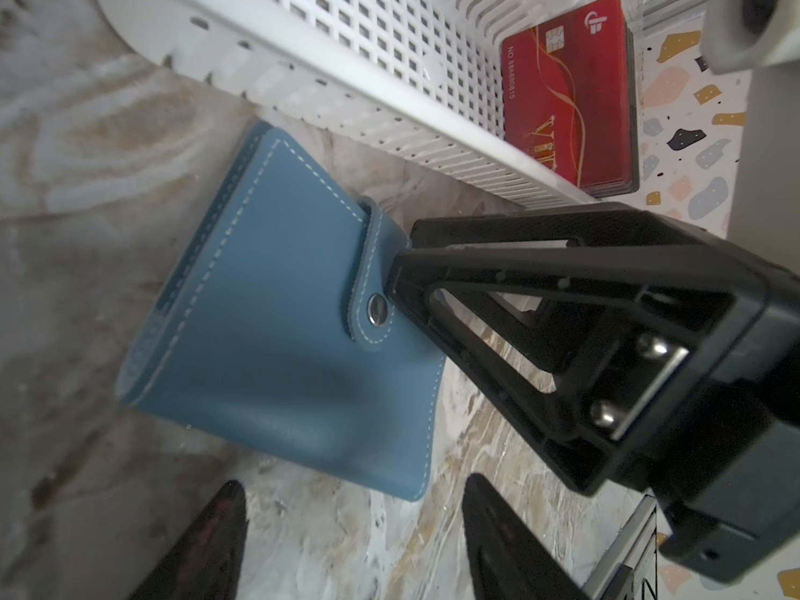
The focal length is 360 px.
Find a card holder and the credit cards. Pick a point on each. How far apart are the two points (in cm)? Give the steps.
Card holder: at (270, 318), depth ≈ 9.1 cm
Credit cards: at (564, 96), depth ≈ 19.2 cm
Gap across the image ≈ 16.9 cm
Depth gap = 19.2 - 9.1 = 10.1 cm
Straight-line distance = √(gap across the image² + depth gap²) = √(16.9² + 10.1²) = 19.7 cm
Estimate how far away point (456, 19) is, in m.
0.177
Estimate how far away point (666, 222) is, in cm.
11.3
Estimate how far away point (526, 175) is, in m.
0.137
